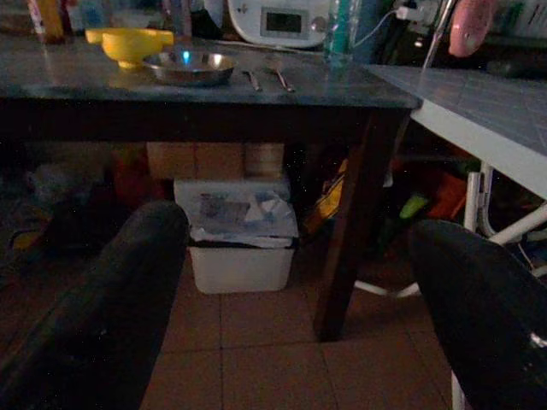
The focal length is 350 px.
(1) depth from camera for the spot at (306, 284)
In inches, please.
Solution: 45.5 inches
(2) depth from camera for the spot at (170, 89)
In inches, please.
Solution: 20.5 inches
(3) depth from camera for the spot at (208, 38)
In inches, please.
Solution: 38.7 inches
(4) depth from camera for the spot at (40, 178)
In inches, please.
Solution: 41.0 inches
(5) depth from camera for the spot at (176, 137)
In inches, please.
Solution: 22.7 inches
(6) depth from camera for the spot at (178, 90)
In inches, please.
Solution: 20.4 inches
